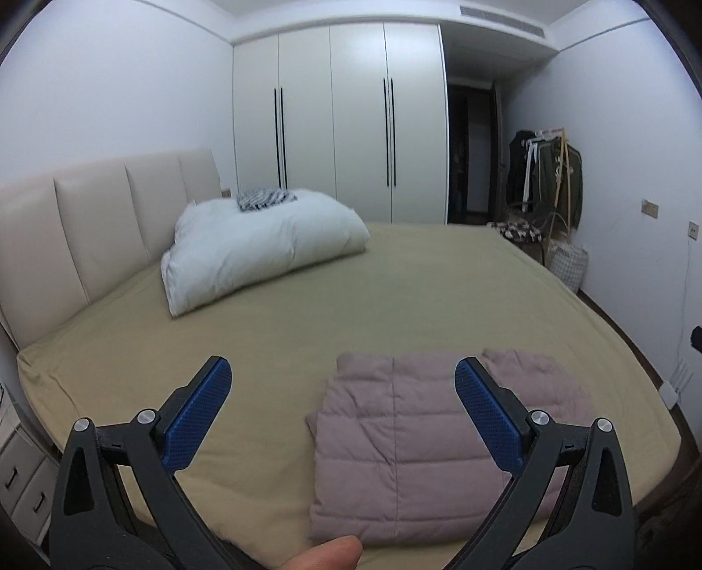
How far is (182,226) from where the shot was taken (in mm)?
1208

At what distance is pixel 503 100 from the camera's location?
280.0 cm

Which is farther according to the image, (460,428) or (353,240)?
(353,240)

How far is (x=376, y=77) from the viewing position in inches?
69.71

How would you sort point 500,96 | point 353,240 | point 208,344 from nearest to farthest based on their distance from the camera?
point 208,344, point 353,240, point 500,96

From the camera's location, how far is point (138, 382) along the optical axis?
1.615ft

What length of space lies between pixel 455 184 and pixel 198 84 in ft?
14.180

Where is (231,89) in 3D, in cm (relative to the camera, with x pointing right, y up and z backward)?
(-103.4, 174.4, -182.2)

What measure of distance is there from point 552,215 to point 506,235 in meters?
0.616

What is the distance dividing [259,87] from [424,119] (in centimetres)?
146.7

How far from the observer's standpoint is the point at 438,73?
1698mm

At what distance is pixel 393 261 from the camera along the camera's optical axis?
1134 millimetres

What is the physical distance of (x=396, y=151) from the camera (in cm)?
207.4

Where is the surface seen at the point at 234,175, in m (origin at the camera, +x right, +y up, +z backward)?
(-1.008, 0.958, -2.160)

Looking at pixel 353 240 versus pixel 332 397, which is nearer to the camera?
pixel 332 397

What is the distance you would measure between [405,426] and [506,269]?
957 mm

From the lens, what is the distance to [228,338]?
0.673 m

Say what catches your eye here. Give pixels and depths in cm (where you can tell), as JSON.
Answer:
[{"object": "dark doorway", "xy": [470, 149], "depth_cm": 392.2}, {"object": "pink quilted jacket", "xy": [408, 461], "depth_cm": 29.2}, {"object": "padded cream headboard", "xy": [87, 228]}, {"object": "striped cloth", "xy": [263, 198], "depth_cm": 113.4}, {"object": "clothes rack", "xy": [560, 178], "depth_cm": 170.0}, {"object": "white pillow", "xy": [263, 246], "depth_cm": 90.2}]
